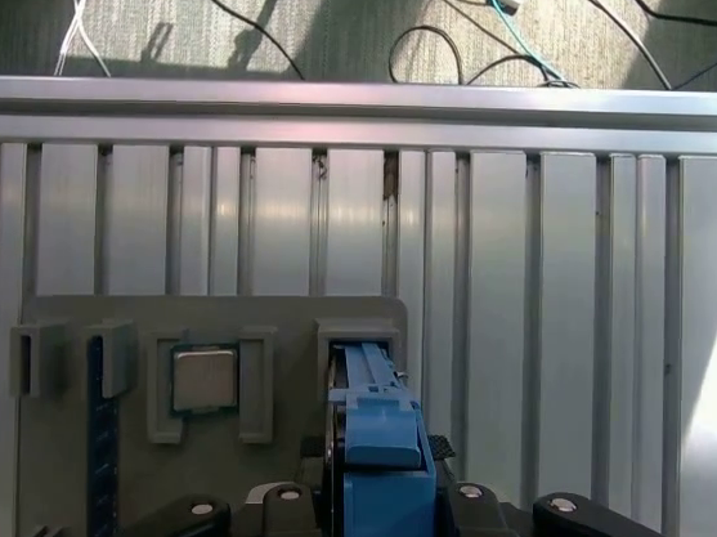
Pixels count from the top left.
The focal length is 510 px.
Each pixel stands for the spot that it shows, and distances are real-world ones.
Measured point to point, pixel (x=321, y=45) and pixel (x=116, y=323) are 101.6 cm apart.
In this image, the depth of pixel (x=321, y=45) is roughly 112.6 cm.
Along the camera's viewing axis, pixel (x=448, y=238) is 28.7 cm out.
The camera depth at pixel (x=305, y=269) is 28.2 cm.
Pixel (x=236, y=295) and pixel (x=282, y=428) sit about 7.5 cm from each other.
